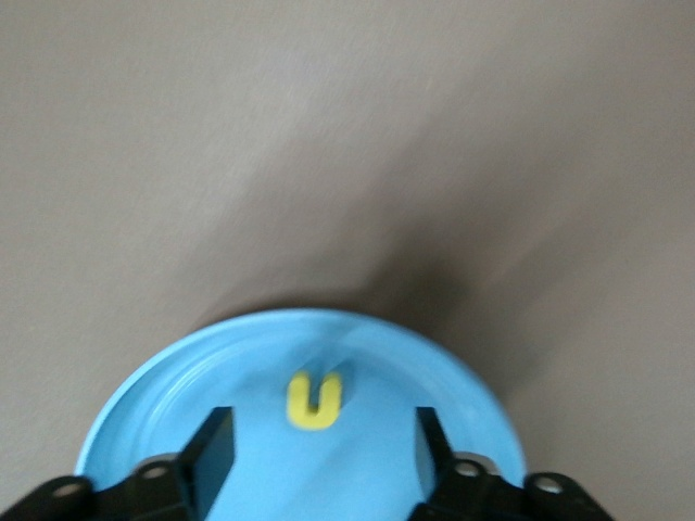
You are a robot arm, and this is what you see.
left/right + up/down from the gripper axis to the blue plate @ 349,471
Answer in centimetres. 1 to the right, then 4 down
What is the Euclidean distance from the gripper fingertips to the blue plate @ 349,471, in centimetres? 5
